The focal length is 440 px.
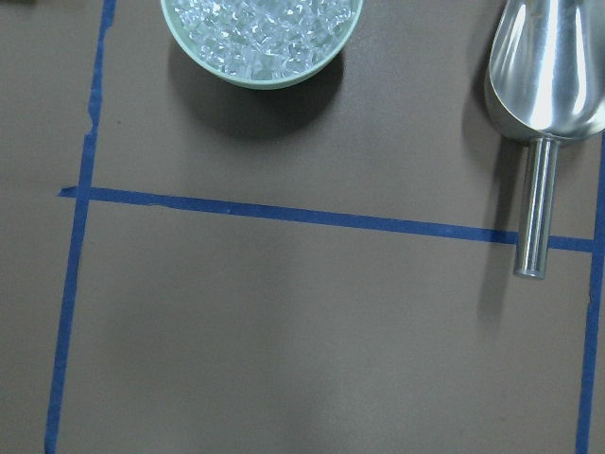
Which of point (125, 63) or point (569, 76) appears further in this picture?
point (125, 63)

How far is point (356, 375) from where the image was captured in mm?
331

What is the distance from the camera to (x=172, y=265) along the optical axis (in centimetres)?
33.4

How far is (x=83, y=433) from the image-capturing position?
330 millimetres

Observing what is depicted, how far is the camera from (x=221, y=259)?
0.334 meters

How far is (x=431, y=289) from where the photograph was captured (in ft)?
1.093

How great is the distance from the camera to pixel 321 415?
330 mm

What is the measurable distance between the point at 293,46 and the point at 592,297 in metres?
0.292

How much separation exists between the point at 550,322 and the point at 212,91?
314 mm

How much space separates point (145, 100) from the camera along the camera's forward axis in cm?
33.8

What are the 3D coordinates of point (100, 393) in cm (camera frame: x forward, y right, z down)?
(33.1, -15.4, 12.8)

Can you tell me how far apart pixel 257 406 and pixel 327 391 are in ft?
0.177

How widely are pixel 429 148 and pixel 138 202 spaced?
228mm

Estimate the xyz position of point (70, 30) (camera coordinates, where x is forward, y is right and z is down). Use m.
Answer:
(0.340, -0.182, -0.152)

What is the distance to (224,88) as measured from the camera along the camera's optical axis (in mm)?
339

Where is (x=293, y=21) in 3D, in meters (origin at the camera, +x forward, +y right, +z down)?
(0.311, -0.007, -0.145)

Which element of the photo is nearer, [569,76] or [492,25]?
[569,76]

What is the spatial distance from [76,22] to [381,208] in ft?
0.914

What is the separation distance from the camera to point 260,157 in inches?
13.25

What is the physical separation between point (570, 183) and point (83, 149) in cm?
37.6
